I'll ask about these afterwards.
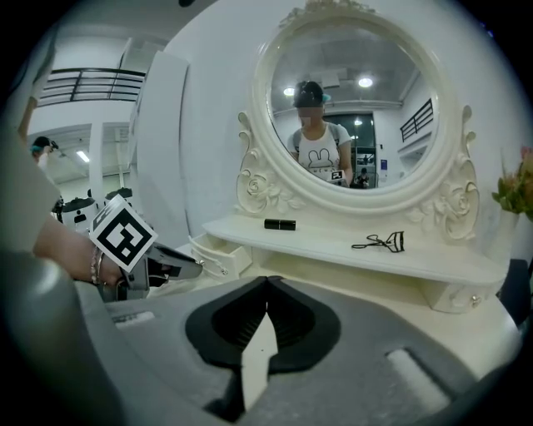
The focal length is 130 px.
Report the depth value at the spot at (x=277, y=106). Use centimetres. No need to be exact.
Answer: Around 30 cm.
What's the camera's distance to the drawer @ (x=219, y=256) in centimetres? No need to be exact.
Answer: Around 23 cm.
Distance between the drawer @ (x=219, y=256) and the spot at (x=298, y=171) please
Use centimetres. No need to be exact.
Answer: Around 25 cm.
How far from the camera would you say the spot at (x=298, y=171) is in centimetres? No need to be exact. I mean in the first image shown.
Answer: Around 27 cm.
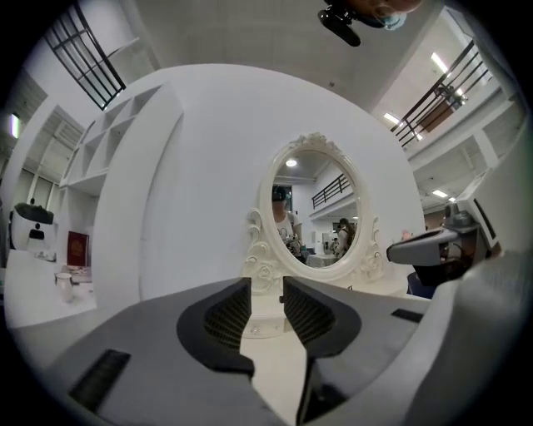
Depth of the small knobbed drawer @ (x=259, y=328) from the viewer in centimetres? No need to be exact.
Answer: Around 30 cm.
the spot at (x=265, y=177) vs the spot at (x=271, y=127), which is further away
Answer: The spot at (x=271, y=127).
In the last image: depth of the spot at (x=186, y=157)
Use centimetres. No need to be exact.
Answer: Around 58 cm.
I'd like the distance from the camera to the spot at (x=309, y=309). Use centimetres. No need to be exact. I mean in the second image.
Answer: Around 6 cm.
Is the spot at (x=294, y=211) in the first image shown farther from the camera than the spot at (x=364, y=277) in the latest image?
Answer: Nope.
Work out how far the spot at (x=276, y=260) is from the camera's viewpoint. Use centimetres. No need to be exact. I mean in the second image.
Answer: Around 45 cm.
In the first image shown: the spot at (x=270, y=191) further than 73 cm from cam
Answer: Nope.
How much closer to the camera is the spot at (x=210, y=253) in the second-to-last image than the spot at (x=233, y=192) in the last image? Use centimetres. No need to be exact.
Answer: 30 cm.
